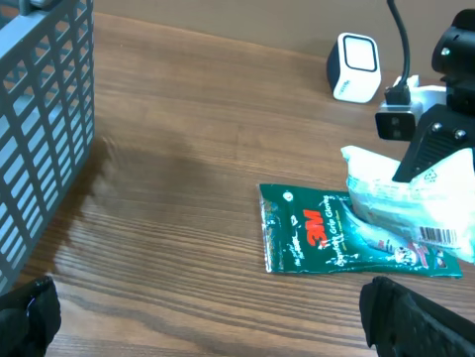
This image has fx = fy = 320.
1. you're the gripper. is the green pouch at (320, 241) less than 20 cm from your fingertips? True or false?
False.
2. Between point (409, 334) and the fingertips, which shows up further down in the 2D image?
In the 2D image, point (409, 334) appears further down.
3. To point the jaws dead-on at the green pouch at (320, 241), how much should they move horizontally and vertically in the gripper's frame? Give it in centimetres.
It's 14.8 cm right and 20.4 cm down in the gripper's frame.
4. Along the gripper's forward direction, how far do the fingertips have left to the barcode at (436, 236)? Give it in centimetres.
13.5 cm from the fingertips.
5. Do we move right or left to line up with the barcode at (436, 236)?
Easy: right.
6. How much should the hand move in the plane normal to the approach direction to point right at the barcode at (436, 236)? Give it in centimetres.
To line the gripper up with the barcode at (436, 236) in its own frame, it should move 17.5 cm right and 7.8 cm down.
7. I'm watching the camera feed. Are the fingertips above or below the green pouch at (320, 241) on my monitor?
In the shot, the fingertips are below the green pouch at (320, 241).
